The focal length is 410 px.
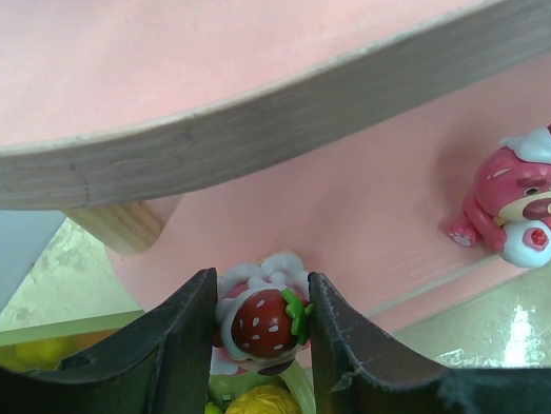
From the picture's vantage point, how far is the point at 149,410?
0.227 ft

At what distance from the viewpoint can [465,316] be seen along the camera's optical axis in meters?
0.362

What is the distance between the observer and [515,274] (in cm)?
34.6

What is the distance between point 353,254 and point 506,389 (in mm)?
171

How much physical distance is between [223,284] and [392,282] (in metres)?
0.087

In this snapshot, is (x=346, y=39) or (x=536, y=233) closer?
(x=346, y=39)

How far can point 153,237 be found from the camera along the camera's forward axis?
8.48 inches

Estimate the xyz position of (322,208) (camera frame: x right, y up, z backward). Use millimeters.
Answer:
(25, -1, -215)

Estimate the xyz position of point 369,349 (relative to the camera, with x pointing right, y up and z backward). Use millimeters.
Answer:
(18, -28, -79)

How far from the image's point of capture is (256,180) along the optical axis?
22.7 centimetres

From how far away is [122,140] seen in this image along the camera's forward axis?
4.4 cm

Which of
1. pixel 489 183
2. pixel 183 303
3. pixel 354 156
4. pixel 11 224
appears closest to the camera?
pixel 183 303

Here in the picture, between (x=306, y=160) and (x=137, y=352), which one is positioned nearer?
(x=137, y=352)

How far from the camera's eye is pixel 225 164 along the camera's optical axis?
0.053 meters

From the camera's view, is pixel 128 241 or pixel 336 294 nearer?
pixel 336 294

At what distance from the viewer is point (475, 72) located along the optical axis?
5.5 cm

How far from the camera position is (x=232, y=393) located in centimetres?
33.3

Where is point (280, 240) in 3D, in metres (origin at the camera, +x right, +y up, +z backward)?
(0.003, -0.017, -0.210)

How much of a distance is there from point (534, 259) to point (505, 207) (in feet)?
0.095

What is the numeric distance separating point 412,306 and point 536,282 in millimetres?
125

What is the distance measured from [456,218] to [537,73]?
0.360ft

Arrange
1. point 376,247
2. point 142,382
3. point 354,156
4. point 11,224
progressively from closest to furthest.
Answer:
1. point 142,382
2. point 376,247
3. point 354,156
4. point 11,224

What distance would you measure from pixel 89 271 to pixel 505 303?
0.408 meters
